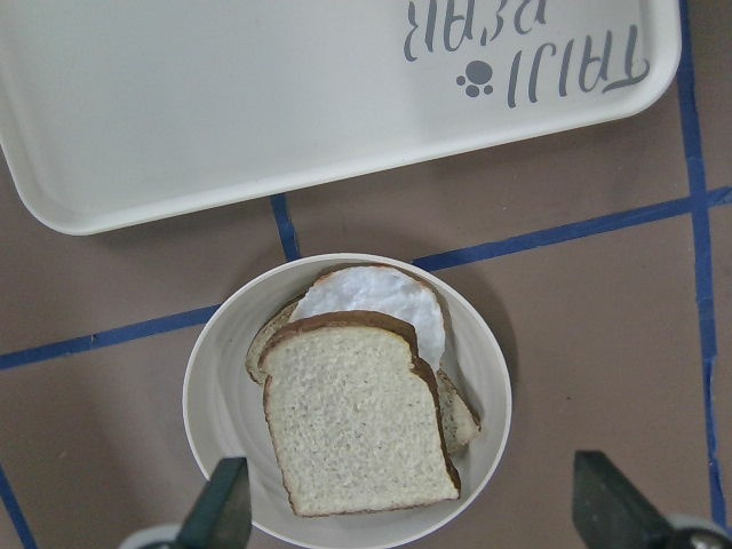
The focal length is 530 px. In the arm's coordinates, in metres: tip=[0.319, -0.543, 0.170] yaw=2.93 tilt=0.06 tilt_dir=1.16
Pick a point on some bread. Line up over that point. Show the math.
Bread: at (351, 405)
Where the gripper would land: (393, 342)
Error right in the picture ≈ -0.025 m
Error up in the picture ≈ -0.041 m
Picture right, in the arm's axes = (cos(yaw), sin(yaw)) = (cos(2.93), sin(2.93)) = (-0.978, 0.210)
Picture up, in the arm's axes = (-sin(yaw), cos(yaw)) = (-0.210, -0.978)
Move = error right × picture right + error up × picture up = -0.025 × (-0.978, 0.210) + (-0.041) × (-0.210, -0.978) = (0.033, 0.035) m
Target = tip + move = (0.319, -0.543) + (0.033, 0.035) = (0.352, -0.508) m
Length of the move = √(0.033² + 0.035²) = 0.048 m
Lined up before the move (within 0.02 m)? 0.048 ≥ 0.02, so no
